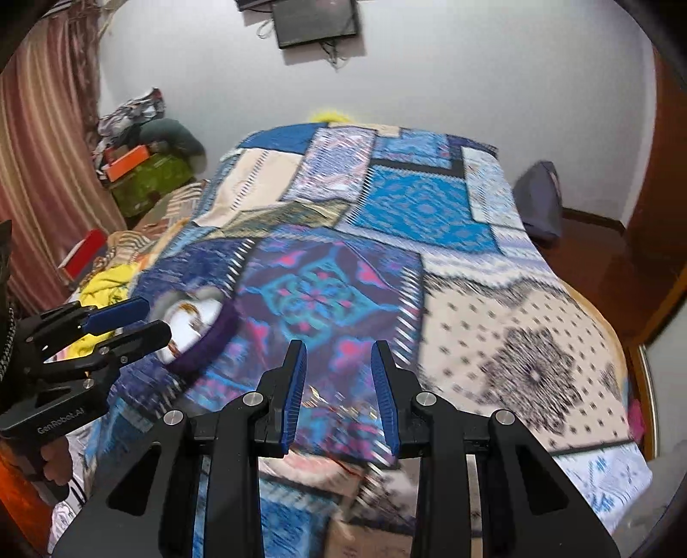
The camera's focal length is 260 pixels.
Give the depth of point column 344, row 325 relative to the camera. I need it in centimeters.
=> Approximately 23.7 cm
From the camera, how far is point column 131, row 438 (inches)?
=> Approximately 6.6 in
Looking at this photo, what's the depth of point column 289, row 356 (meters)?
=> Approximately 0.103 m
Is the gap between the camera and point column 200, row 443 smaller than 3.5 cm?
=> No
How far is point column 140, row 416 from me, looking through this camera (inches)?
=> Approximately 7.3 in
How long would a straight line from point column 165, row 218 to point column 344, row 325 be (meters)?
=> Approximately 1.040 m
